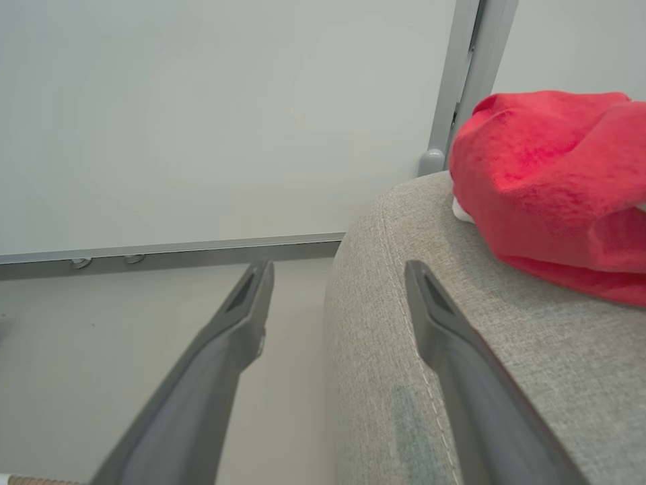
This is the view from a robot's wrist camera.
Give me the range from the camera to the grey upright post @ <454, 81>. (Unit: cm) 45.7cm.
Give me the range from the camera to the seat @ <535, 376>. (Unit: cm) 12.6cm.
Give me the range from the camera to the pale wall panel @ <165, 121>. (Unit: cm) 45.4cm.
Give me the range from the camera to the red garment @ <568, 175>. (Unit: cm) 10.9cm.
Give me the range from the camera to the surface at <255, 440>. (Unit: cm) 41.5cm.
